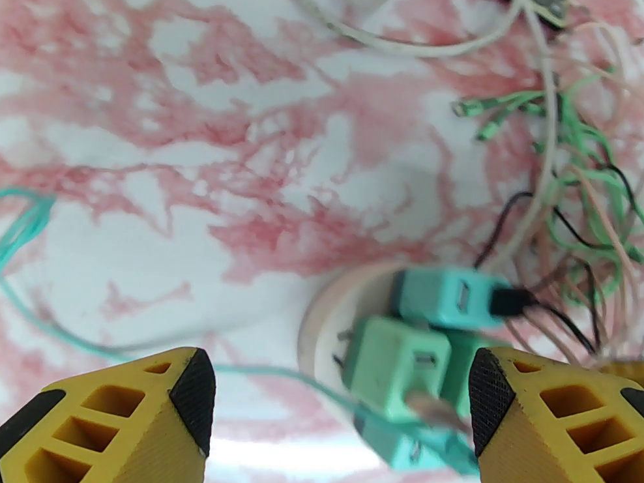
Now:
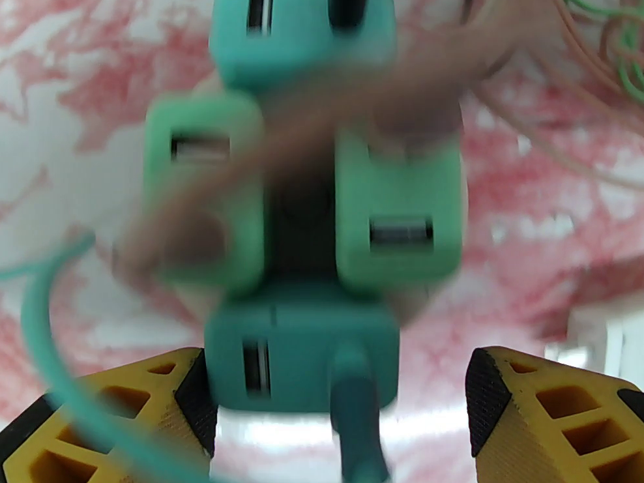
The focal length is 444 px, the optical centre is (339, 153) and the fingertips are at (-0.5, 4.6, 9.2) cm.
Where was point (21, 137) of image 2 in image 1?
[161, 248]
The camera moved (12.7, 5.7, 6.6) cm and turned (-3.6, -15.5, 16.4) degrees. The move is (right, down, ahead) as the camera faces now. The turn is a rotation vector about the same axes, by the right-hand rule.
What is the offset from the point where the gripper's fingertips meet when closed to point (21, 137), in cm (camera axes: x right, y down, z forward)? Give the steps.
In image 1: (161, 248)
Lens distortion: too large to triangulate
Depth by eye: about 15.8 cm
Right of the camera: about -14.4 cm
Down from the camera: about -0.7 cm
Offset = (right, down, depth) - fingertips = (-14.4, -0.7, 15.8) - (-0.5, 4.6, 9.2) = (-13.9, -5.3, 6.6) cm
Between the fingers? no
